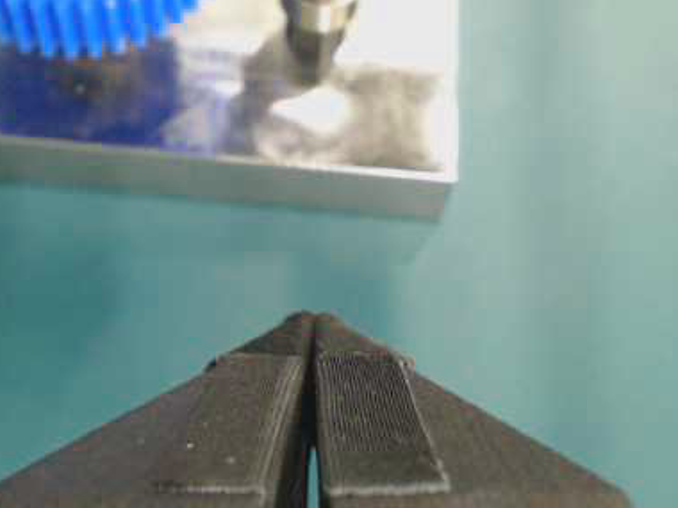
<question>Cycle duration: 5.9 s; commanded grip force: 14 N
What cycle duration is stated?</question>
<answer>5.9 s</answer>
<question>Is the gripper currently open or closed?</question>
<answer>The gripper appears to be closed, or very nearly so.</answer>
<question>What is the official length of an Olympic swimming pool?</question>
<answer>50 metres</answer>
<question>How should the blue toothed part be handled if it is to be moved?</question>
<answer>It should be gripped gently and squarely so that its teeth are not damaged.</answer>
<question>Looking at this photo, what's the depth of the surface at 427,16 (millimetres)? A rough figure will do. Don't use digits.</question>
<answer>Three hundred sixty-two millimetres.</answer>
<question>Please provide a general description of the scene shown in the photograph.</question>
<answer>The photograph looks past a pair of dark gripper fingers with ridged pads towards a plain teal surface. Near the top lies a shiny metallic plate with a straight edge, on which a blue toothed part and a dark cylindrical part with a metallic band are partly visible.</answer>
